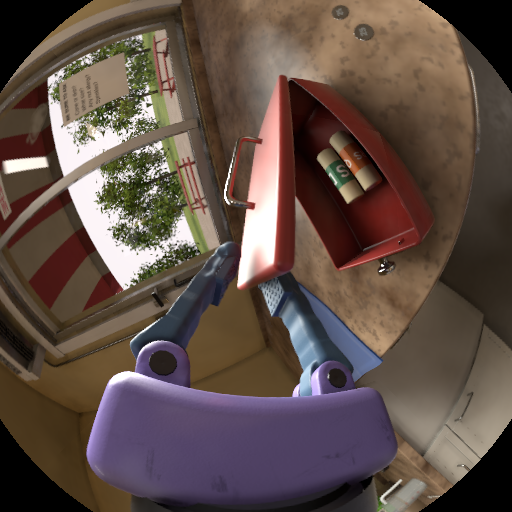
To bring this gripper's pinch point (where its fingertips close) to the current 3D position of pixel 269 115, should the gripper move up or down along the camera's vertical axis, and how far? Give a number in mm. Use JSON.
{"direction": "up", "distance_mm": 139}

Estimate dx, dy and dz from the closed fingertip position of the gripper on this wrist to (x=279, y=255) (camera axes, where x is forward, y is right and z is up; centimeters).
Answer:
(-6.8, 1.3, 0.6)

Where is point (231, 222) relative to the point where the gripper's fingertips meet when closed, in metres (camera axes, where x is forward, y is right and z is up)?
(0.521, -0.085, 0.129)

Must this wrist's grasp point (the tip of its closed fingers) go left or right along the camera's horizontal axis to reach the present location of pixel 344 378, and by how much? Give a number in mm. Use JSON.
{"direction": "right", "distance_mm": 40}

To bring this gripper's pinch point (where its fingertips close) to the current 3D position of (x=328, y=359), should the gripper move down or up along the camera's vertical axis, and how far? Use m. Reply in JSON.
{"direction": "down", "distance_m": 0.039}

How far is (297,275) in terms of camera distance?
0.441 m

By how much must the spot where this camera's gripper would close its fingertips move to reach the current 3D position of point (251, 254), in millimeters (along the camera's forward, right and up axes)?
(-16, 2, 7)

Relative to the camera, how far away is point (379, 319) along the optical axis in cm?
23.4

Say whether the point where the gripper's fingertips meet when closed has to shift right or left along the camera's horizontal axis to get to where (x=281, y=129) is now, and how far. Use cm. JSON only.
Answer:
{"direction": "right", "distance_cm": 2.0}

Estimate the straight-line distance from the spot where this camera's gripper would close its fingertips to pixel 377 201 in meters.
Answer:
0.163

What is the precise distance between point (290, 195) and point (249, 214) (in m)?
0.092

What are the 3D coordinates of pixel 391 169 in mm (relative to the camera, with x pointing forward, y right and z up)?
(108, 110, 70)

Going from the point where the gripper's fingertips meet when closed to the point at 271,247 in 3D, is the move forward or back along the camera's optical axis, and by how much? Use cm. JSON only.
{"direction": "back", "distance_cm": 6.3}

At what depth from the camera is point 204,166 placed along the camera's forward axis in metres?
0.546

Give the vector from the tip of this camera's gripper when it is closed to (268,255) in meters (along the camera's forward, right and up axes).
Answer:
(-0.060, 0.010, 0.006)

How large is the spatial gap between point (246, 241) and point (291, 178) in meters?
0.085

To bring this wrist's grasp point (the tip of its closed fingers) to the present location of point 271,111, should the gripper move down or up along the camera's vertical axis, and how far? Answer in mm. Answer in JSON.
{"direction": "up", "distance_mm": 137}

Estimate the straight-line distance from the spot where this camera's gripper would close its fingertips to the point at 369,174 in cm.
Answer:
14.8

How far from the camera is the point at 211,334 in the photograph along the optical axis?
0.910m

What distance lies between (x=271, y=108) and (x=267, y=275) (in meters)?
0.155
